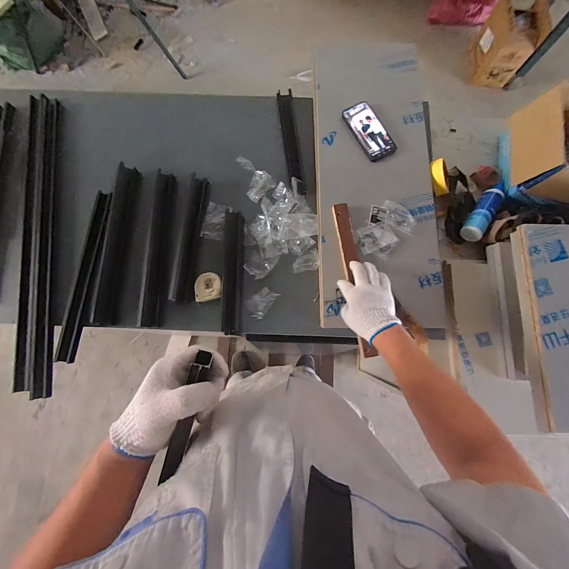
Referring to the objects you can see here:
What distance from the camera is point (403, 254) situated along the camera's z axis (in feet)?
2.063

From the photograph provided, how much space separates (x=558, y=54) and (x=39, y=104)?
2445 millimetres

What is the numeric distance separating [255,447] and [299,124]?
30.02 inches

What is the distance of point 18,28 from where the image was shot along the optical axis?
1.588m

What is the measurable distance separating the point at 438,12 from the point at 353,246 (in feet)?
6.413

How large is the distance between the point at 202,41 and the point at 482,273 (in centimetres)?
226.3

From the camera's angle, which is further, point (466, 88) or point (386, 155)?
point (466, 88)

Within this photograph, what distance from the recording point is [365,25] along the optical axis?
1798mm

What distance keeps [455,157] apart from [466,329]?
1.599ft

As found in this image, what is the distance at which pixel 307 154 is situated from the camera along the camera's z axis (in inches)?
28.27

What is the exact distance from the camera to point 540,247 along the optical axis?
52.4 centimetres

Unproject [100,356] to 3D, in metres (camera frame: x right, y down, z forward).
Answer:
(-0.981, 0.383, 1.425)

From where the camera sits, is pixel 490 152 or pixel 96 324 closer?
pixel 96 324

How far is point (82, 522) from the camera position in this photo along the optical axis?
28.5cm

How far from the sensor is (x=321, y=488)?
0.609 ft

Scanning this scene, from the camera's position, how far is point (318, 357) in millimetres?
1341

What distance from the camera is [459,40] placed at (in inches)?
62.42

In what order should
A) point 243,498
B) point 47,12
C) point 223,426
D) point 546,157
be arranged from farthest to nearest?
point 47,12 > point 546,157 > point 223,426 > point 243,498

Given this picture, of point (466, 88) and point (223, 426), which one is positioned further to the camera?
point (466, 88)

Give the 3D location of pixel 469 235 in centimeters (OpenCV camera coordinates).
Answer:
(47.9, -12.7, 69.4)

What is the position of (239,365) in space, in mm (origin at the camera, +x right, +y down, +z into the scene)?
(-217, 395, 1306)

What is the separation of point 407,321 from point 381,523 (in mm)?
455

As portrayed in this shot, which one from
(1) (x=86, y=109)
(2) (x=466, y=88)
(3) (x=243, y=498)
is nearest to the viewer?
(3) (x=243, y=498)
